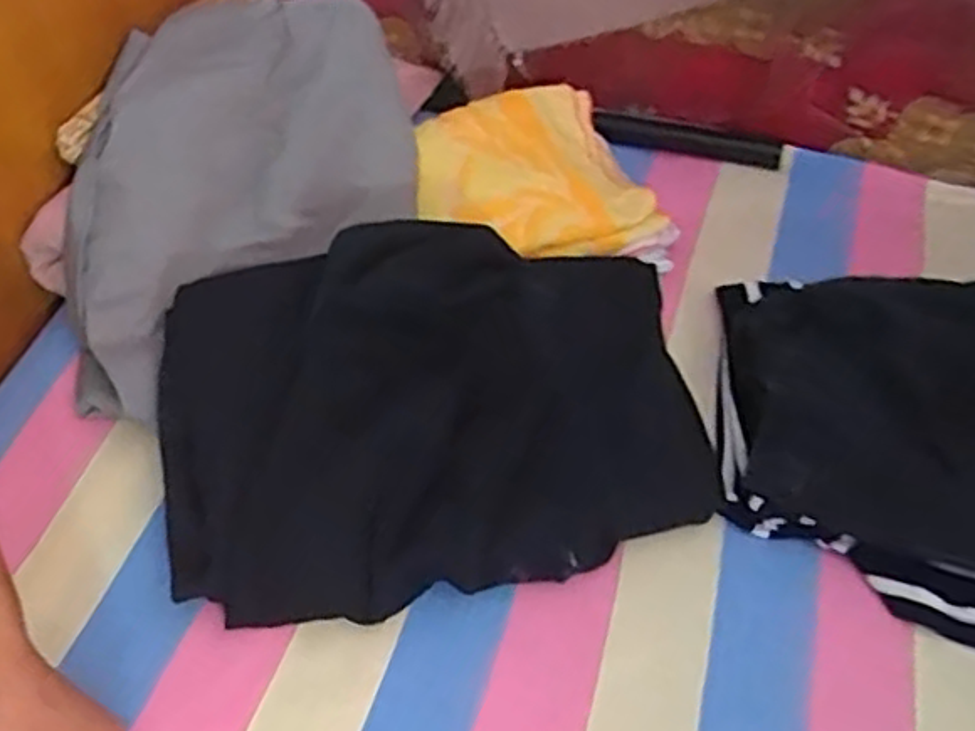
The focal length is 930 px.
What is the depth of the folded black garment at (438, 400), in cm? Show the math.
Edge pixels: (157, 431), (706, 431)
True size ≈ 33.6 cm
Apparent size = 706 - 157 = 549 px
Depth = focal length * true size / apparent size = 930 * 33.6 / 549 = 56.9 cm
